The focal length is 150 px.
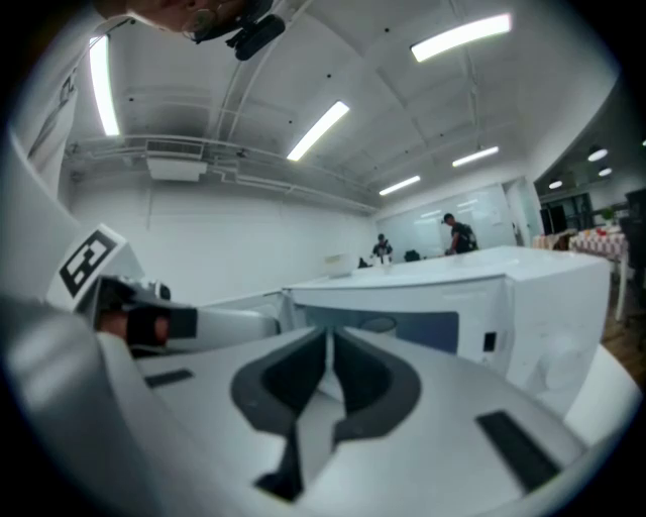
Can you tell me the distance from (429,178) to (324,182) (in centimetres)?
350.9

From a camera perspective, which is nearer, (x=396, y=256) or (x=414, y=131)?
(x=414, y=131)

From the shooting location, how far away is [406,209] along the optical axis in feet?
15.91

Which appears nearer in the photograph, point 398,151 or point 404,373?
point 404,373

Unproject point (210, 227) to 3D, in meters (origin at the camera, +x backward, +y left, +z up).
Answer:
(-2.447, 2.174, 0.511)

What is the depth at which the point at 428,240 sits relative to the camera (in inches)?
168.42

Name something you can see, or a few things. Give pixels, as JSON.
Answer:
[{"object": "control panel", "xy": [555, 333]}]

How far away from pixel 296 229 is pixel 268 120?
2.36 meters

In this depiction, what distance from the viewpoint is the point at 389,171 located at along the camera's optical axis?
406.2 cm

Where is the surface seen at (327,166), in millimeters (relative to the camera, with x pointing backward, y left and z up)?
(-3904, -50, 2484)

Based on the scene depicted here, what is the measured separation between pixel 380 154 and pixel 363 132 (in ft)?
3.46

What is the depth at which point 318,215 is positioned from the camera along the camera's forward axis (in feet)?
13.53

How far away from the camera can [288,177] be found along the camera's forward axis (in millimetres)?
3346

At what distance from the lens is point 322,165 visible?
3793 mm

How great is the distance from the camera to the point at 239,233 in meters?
2.78

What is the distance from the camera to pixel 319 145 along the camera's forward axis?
3.10m

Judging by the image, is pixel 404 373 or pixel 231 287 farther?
pixel 231 287

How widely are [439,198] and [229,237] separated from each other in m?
5.78
